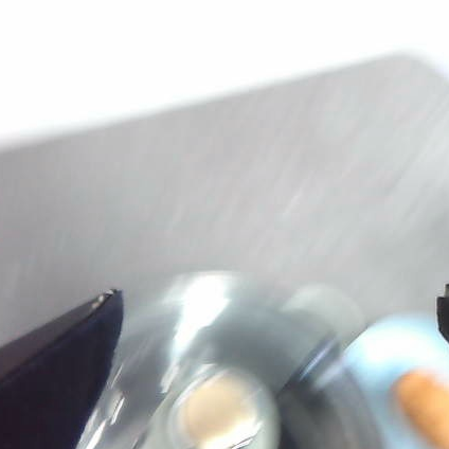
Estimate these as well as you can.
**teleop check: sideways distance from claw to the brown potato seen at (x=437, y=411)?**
13.8 centimetres right

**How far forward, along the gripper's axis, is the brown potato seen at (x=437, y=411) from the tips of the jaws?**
22.3 centimetres

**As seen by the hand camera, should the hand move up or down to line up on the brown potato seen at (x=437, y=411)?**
Down

